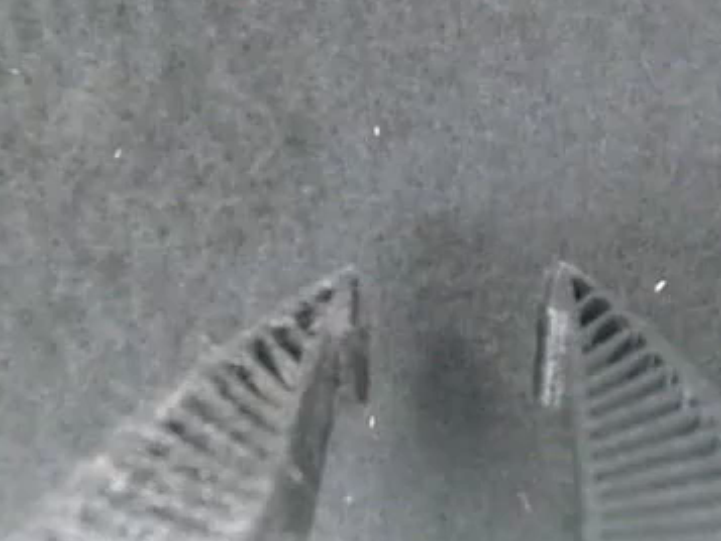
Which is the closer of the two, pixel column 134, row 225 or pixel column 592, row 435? Pixel column 592, row 435
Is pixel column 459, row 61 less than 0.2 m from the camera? Yes
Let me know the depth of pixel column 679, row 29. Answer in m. 0.130 m
